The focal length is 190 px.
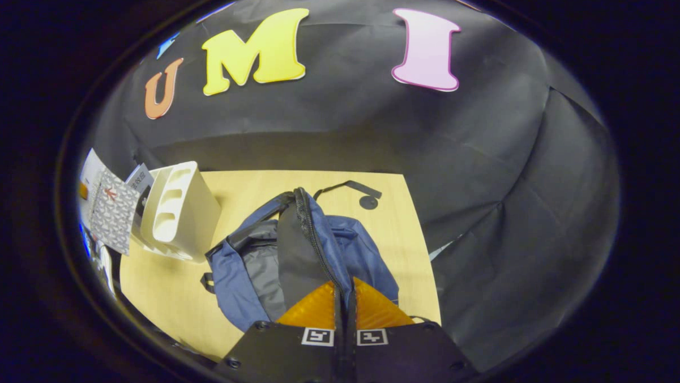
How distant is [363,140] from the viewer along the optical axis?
0.54m

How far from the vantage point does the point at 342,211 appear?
1.731 feet

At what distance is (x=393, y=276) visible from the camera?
38.0cm

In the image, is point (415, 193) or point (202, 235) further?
point (415, 193)

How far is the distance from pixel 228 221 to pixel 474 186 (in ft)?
2.73

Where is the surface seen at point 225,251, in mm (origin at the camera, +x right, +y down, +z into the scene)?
(-282, 154, 368)

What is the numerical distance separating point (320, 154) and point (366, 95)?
0.26 meters

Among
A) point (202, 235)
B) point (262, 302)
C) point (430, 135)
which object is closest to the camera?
point (262, 302)

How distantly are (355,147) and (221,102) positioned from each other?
0.47 metres

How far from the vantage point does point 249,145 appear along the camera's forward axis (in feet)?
1.83

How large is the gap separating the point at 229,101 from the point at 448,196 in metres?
0.84

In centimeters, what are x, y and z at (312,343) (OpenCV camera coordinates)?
(-1.2, 7.0, 5.2)

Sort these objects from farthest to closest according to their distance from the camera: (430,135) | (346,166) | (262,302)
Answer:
(346,166) > (430,135) > (262,302)

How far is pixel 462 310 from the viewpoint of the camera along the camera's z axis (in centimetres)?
59.9

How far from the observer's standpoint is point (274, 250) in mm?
404

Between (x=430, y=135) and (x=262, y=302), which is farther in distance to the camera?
(x=430, y=135)

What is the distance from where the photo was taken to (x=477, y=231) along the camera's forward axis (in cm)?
65.5

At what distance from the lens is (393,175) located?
0.66 meters

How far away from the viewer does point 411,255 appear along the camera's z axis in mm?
423

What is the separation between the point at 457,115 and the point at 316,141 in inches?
16.56

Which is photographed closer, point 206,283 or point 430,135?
point 206,283

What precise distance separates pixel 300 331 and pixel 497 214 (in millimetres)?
815

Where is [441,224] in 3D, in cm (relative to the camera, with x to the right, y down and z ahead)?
(45.3, 15.3, 72.8)
